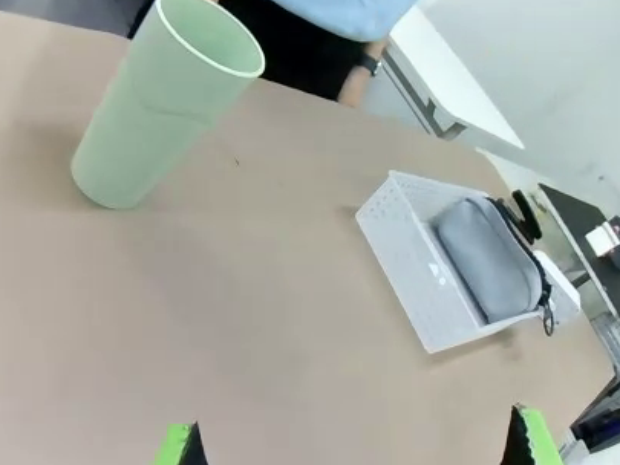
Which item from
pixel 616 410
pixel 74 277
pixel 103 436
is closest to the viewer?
pixel 103 436

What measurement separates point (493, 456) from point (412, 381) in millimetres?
142

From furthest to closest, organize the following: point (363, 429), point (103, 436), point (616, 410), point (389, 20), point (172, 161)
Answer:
1. point (616, 410)
2. point (389, 20)
3. point (363, 429)
4. point (172, 161)
5. point (103, 436)

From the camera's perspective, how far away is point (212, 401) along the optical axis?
14.96 inches

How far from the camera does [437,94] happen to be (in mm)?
1361

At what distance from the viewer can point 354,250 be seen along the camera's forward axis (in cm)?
61.9

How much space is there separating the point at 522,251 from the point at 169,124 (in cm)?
54.2

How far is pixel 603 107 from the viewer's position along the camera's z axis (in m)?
3.293

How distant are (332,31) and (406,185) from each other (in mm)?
311

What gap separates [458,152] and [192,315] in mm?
817

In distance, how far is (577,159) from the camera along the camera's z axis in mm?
3390

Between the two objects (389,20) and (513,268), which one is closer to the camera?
(513,268)

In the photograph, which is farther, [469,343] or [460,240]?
[460,240]

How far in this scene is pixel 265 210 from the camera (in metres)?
0.556

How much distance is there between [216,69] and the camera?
1.080 feet

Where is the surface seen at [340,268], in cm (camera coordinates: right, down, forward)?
(3.2, 3.8, 57.9)

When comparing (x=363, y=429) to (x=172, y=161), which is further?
(x=363, y=429)

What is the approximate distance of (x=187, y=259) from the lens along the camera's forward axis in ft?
1.466

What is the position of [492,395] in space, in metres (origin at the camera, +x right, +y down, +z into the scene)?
(0.223, 0.198, 0.634)

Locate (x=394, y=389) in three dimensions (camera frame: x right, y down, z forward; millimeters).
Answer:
(82, 152, 521)

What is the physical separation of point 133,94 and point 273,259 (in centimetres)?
22.3

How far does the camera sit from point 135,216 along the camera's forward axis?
436 mm

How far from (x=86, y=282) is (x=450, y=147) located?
0.854 m
